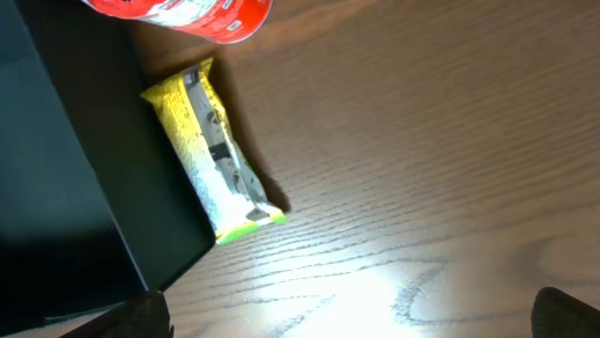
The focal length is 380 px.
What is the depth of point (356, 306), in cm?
29.1
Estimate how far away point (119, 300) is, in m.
0.236
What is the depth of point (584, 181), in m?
0.251
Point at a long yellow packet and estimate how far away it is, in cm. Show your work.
Position in the image: (184, 100)
Endpoints: (176, 75), (248, 232)
Size in pixels = √((248 - 176)² + (232 - 75)²) = 173 px
Physical size ≈ 11.8 cm
Depth = focal length × physical size / size in pixels = 380 × 11.8 / 173 = 25.9 cm
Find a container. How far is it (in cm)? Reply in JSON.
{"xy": [213, 6], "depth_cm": 18.6}
